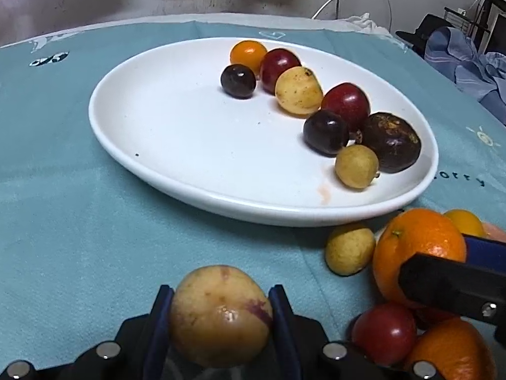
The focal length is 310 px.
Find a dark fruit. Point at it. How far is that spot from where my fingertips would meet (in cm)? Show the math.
Where the fingertips would meet: pixel (219, 294), depth ~ 13.1 cm
Dark fruit: pixel (238, 79), depth ~ 23.4 cm
Forward = object depth - fingertip depth = 23.4 - 13.1 = 10.3 cm
Right of the fingertips ~ 1.5 cm
Down from the fingertips ~ -14.4 cm
Straight-line distance = sqrt(forward**2 + right**2 + down**2) = sqrt(10.3**2 + 1.5**2 + (-14.4)**2) = 17.8 cm
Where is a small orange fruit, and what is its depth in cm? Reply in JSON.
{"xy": [455, 347], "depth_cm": 8.0}
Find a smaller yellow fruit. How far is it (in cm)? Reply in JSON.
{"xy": [352, 242], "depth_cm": 13.6}
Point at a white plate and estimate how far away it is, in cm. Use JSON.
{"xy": [229, 157], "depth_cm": 19.3}
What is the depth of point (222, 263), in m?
0.145
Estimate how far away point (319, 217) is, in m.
0.124
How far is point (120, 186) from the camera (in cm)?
17.5
